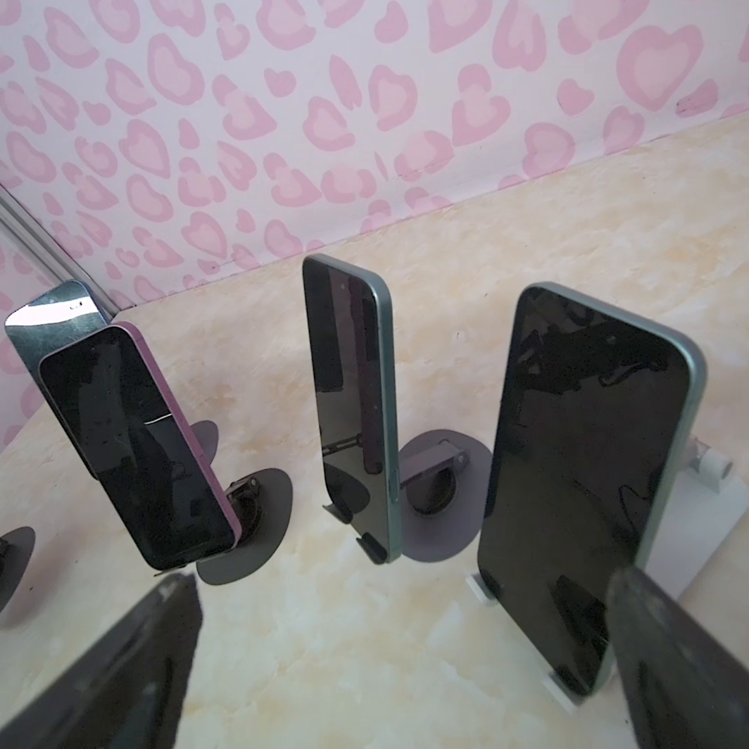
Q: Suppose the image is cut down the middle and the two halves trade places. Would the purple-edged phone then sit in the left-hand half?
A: no
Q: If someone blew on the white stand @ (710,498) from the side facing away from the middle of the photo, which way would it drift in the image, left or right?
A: left
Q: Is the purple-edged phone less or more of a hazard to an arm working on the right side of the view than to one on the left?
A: less
